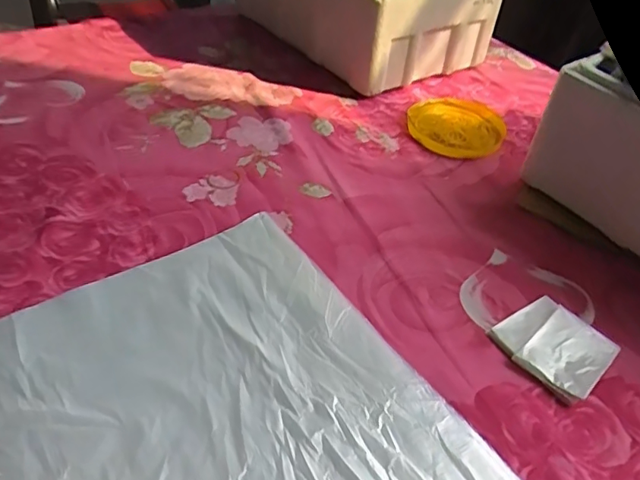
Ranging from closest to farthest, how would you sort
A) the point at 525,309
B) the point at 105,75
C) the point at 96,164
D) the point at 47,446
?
the point at 47,446 < the point at 525,309 < the point at 96,164 < the point at 105,75

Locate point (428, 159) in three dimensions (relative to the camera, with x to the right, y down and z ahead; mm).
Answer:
(144, -107, 710)

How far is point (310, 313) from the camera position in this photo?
49.4cm

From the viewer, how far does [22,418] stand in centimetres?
40.1

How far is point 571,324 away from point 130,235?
444mm

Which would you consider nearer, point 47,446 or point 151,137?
point 47,446

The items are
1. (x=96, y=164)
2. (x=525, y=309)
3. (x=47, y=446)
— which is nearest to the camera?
(x=47, y=446)

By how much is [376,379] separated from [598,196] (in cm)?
34.9

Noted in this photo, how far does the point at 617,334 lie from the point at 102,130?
641 millimetres

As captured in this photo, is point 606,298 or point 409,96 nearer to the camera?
point 606,298

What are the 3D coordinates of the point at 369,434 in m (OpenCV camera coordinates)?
(0.038, 0.150, 0.413)

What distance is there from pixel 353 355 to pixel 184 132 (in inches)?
16.21

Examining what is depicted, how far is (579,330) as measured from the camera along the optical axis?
494 mm

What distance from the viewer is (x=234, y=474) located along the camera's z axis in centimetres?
38.3

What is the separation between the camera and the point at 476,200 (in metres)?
0.644

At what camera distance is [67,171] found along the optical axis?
24.94 inches

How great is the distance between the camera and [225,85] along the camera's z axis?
0.794 meters

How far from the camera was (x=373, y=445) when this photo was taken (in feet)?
1.335

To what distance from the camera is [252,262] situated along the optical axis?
537mm

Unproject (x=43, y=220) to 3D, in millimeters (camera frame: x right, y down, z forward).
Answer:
(-291, -20, 564)

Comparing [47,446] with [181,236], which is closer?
[47,446]

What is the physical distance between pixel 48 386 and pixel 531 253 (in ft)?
1.585

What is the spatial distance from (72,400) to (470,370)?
327 millimetres
